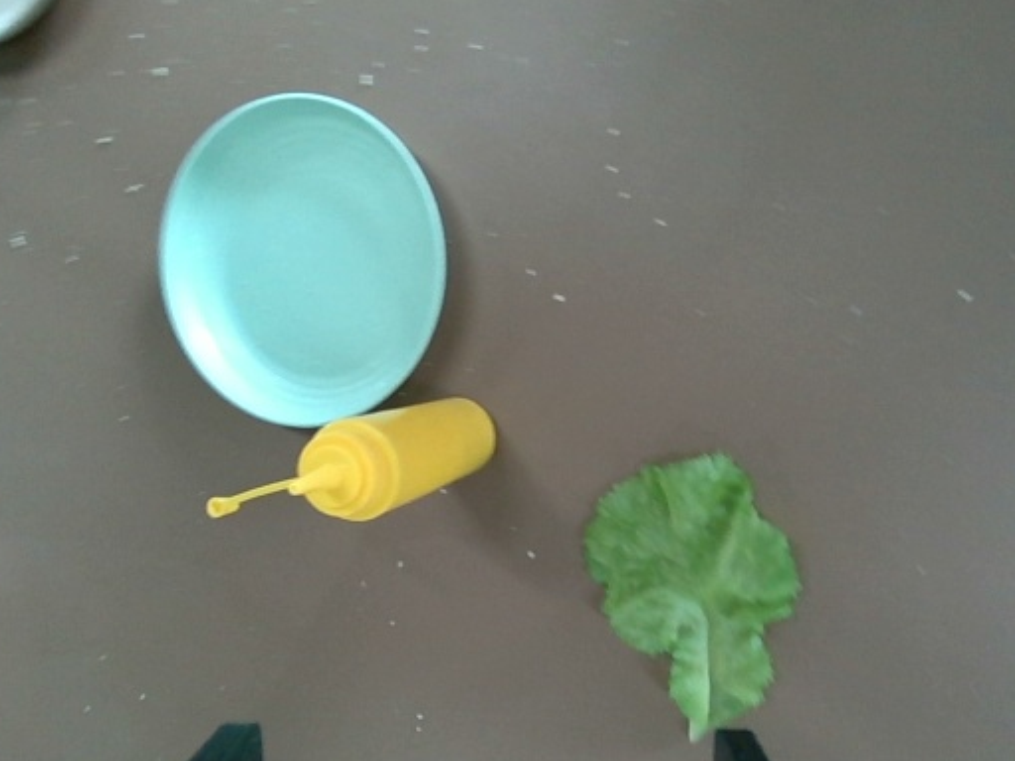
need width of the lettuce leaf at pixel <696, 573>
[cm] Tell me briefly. Probably around 10.7 centimeters.
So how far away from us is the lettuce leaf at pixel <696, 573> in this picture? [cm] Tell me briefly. 44.5 centimeters or so.
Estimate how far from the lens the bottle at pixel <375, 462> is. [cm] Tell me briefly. Maybe 33.8 centimeters.
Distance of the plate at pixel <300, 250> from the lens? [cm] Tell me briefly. Looks like 48.8 centimeters.
